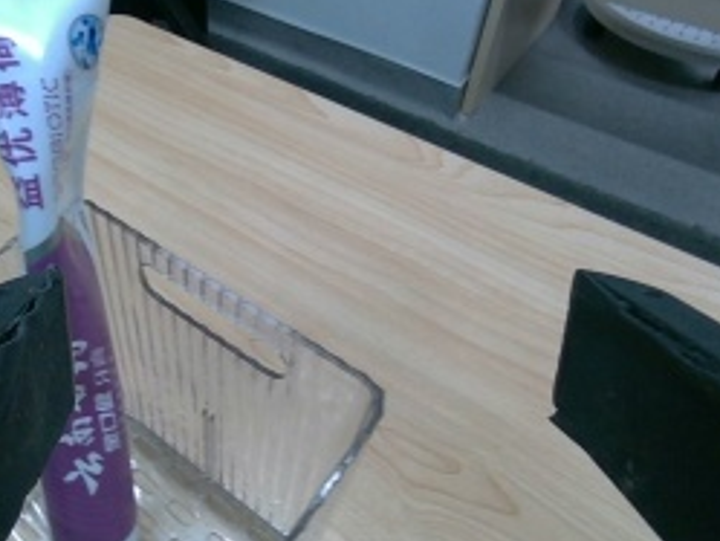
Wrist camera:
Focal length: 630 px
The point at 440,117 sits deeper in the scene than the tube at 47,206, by 1.310 m.
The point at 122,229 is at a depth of 0.169 m.
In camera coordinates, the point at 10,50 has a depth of 0.123 m.
